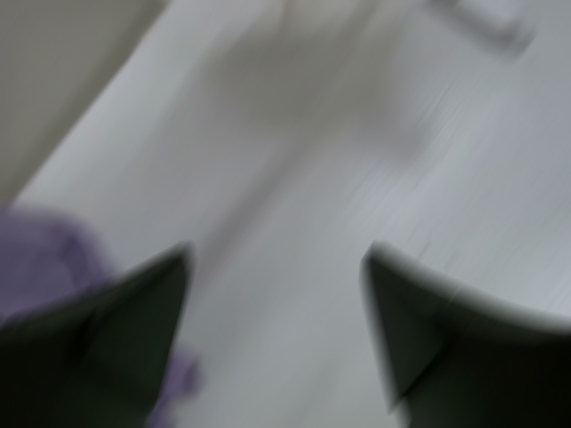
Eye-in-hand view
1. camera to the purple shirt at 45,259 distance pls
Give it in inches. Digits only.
13.8
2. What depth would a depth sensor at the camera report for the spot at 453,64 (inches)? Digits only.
14.7
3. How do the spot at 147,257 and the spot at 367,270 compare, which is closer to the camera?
spot at 367,270
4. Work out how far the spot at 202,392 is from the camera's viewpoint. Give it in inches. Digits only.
15.2
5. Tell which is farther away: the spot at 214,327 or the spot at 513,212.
spot at 214,327
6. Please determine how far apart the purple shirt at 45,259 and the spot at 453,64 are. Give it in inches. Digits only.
18.6
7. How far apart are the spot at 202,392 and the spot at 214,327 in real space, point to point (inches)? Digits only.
2.8
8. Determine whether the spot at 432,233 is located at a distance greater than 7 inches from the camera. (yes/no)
Yes.
